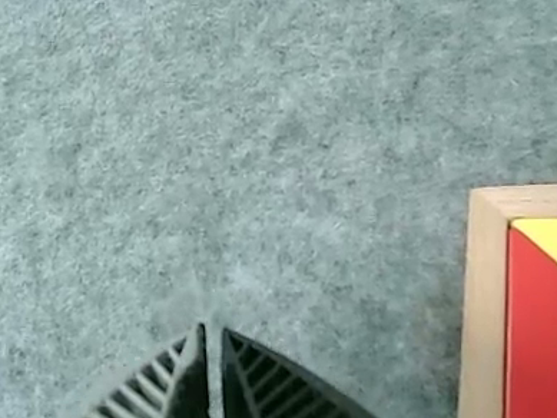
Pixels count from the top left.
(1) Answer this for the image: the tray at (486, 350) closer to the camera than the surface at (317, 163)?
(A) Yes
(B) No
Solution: A
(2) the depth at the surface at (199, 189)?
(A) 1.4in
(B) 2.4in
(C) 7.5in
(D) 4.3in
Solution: C
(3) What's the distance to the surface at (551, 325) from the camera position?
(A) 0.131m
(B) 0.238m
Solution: A
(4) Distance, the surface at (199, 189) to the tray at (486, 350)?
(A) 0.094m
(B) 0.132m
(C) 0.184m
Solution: A
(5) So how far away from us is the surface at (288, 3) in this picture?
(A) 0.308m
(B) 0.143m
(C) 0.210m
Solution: C
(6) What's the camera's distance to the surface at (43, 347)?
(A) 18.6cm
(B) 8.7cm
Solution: A
